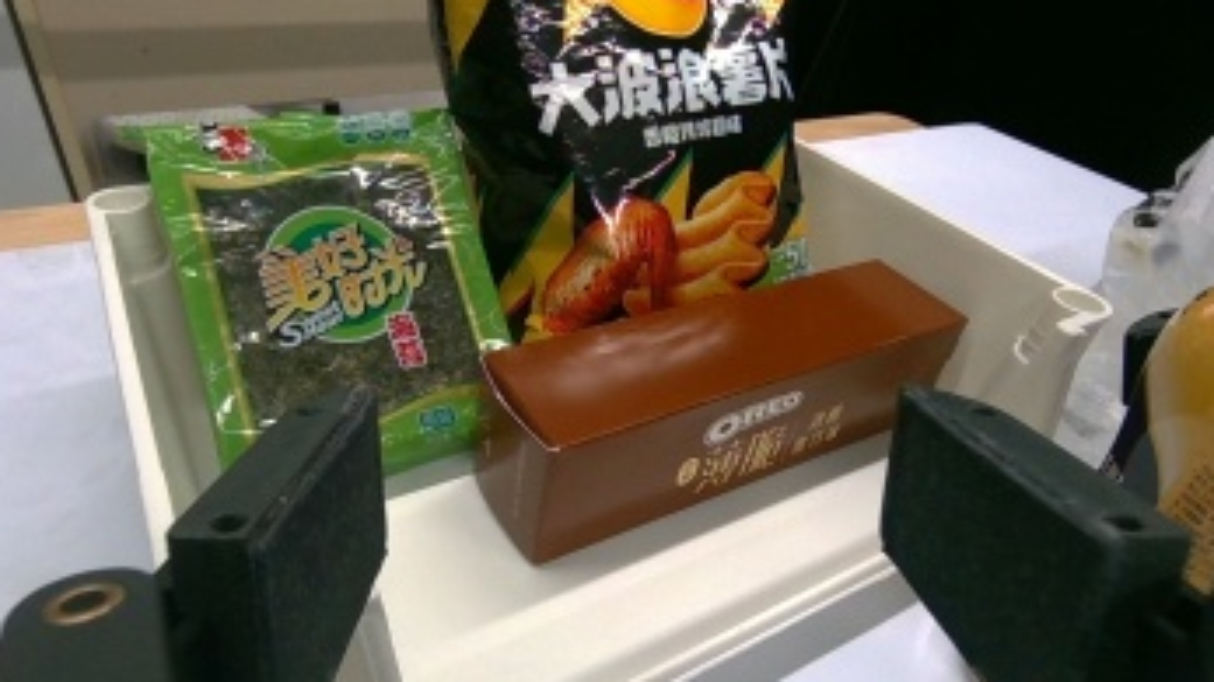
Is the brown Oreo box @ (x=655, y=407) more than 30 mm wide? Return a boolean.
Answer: true
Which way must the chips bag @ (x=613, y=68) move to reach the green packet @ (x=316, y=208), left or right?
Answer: left
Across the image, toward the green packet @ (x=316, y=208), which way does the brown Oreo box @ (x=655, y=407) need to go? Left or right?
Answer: left
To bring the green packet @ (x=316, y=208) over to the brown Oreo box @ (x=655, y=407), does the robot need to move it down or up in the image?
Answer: down
